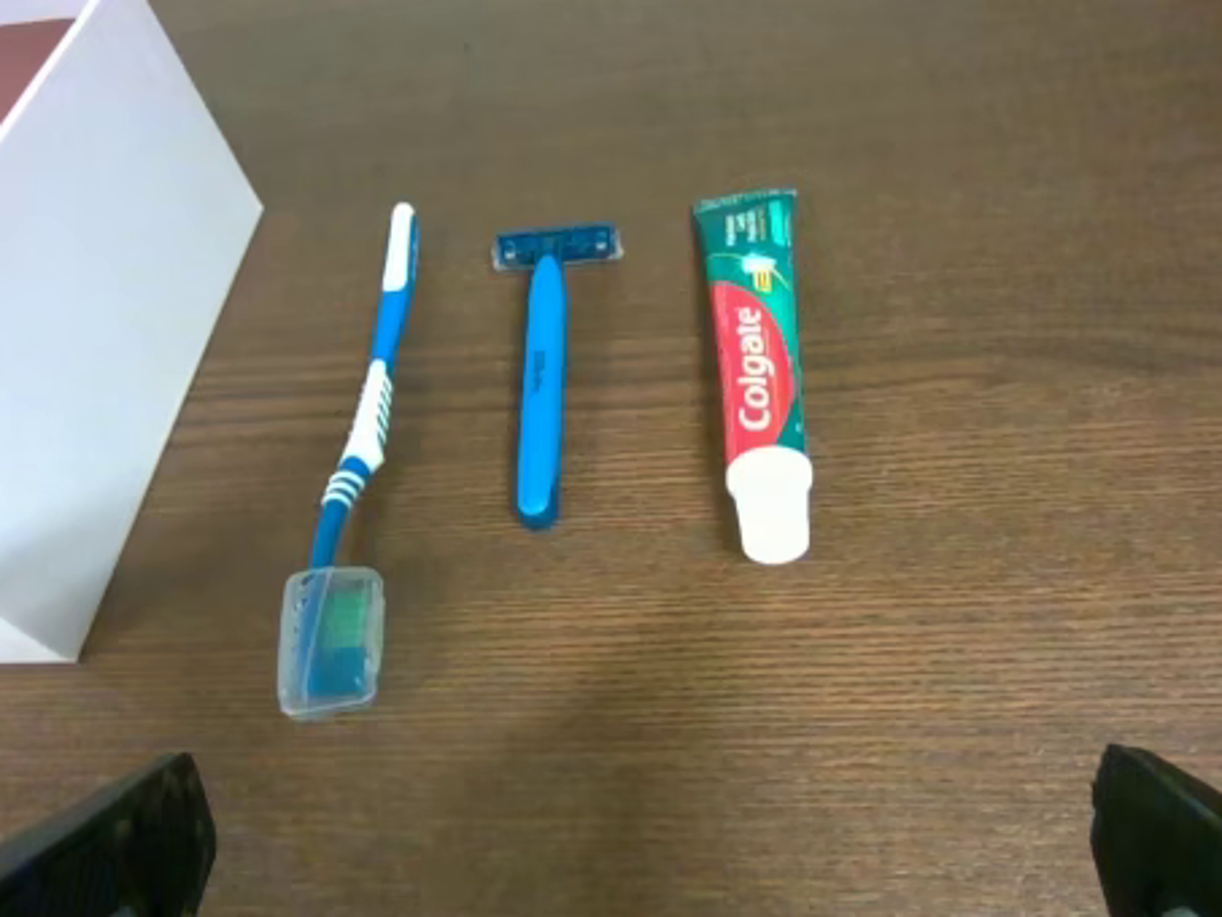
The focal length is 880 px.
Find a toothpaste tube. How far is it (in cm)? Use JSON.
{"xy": [740, 219], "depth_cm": 28.4}
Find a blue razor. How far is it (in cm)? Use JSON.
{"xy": [543, 252], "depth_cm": 29.9}
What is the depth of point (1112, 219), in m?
0.281
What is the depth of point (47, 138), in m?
0.233
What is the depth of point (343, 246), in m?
0.323
